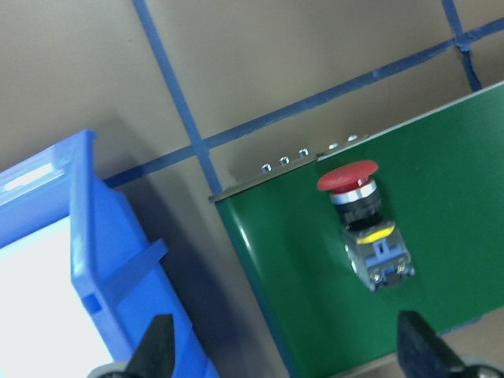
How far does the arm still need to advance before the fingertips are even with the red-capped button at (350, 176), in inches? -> Approx. 3.3in.
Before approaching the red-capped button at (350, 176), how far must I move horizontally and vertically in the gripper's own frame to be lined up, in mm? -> It's 50mm to the right and 57mm up in the gripper's frame.
